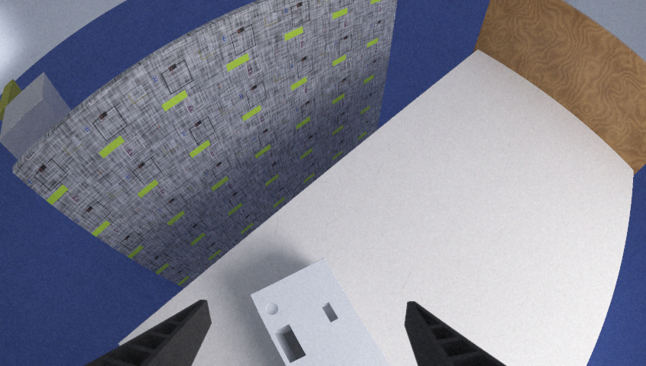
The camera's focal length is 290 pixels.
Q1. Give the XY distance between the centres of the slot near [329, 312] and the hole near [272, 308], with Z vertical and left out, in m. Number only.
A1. 0.066

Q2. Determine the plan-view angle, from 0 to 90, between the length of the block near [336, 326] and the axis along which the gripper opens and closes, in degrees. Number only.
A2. 61

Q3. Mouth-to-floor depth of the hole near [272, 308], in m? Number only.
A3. 0.003

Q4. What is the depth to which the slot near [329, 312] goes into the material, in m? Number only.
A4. 0.016

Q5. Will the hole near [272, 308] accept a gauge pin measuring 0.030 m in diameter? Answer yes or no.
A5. no

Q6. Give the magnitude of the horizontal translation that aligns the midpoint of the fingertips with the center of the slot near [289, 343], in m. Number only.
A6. 0.035

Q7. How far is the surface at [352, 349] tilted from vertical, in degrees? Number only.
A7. 90

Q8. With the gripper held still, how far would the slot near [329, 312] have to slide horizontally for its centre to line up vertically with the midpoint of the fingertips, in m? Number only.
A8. 0.028

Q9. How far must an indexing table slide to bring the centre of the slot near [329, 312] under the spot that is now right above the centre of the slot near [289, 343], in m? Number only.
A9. 0.058

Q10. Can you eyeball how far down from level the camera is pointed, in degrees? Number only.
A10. 58

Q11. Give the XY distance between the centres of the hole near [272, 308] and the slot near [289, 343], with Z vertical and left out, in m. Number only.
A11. 0.045

